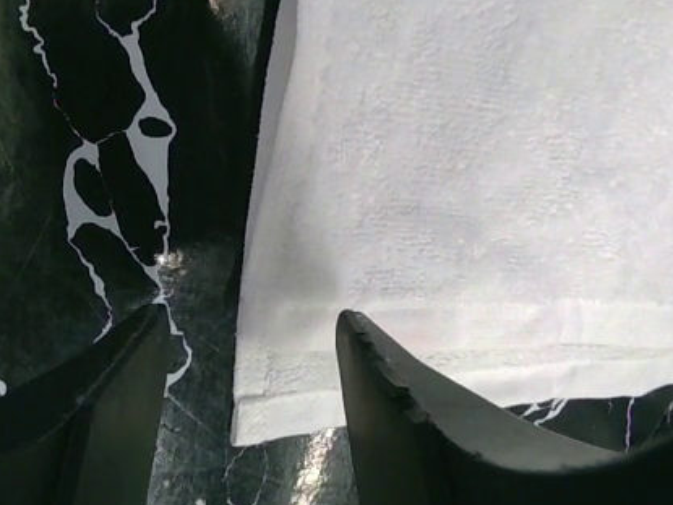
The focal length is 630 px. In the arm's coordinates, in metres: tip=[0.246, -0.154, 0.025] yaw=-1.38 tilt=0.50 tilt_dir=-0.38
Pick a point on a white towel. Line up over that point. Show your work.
White towel: pixel (519, 164)
Spot straight below the gripper: (233, 292)
Error right in the image ≈ 0.079 m
Error up in the image ≈ 0.030 m
Image right, in the arm's axes = (cos(yaw), sin(yaw)) = (cos(-1.38), sin(-1.38)) = (0.190, -0.982)
Image up, in the arm's axes = (-sin(yaw), cos(yaw)) = (0.982, 0.190)
Move = error right × image right + error up × image up = 0.079 × (0.190, -0.982) + 0.030 × (0.982, 0.190) = (0.044, -0.072) m
Goal = tip + move = (0.246, -0.154) + (0.044, -0.072) = (0.290, -0.226) m
Distance to move = √(0.044² + (-0.072)²) = 0.084 m
Lined up before moving (within 0.02 m)? 0.084 ≥ 0.02, so no
